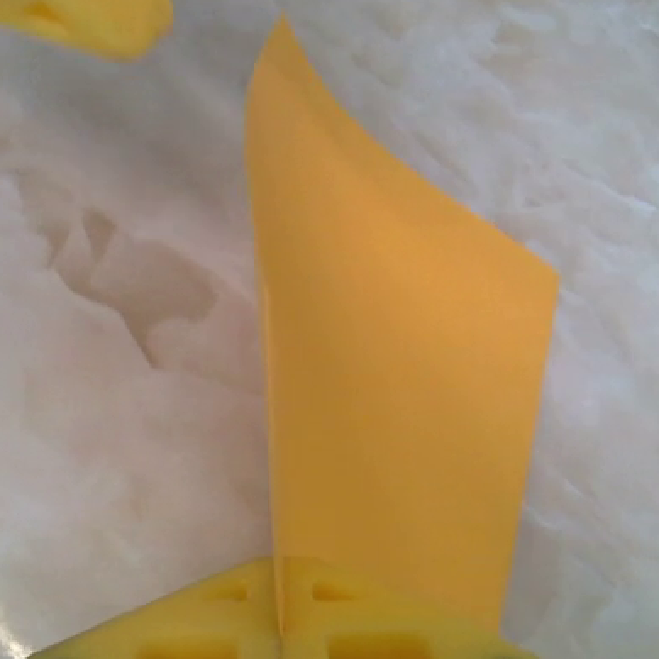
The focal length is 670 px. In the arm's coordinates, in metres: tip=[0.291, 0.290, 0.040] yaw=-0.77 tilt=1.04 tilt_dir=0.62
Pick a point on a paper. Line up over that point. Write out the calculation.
Paper: pixel (392, 387)
Going straight down, the gripper lands at: (227, 633)
Gap right in the image: about 0.038 m
Gap up in the image: about 0.056 m
Image right, in the arm's axes = (cos(yaw), sin(yaw)) = (cos(-0.77), sin(-0.77)) = (0.718, -0.696)
Image up, in the arm's axes = (-sin(yaw), cos(yaw)) = (0.696, 0.718)
Move = gap right * image right + gap up * image up = 0.038 * (0.718, -0.696) + 0.056 * (0.696, 0.718) = (0.066, 0.014) m
Goal = tip + move = (0.291, 0.290) + (0.066, 0.014) = (0.357, 0.304) m
Length of the move = sqrt(0.066^2 + 0.014^2) = 0.067 m
Already lined up (within 0.02 m)? 0.067 >= 0.02, so no
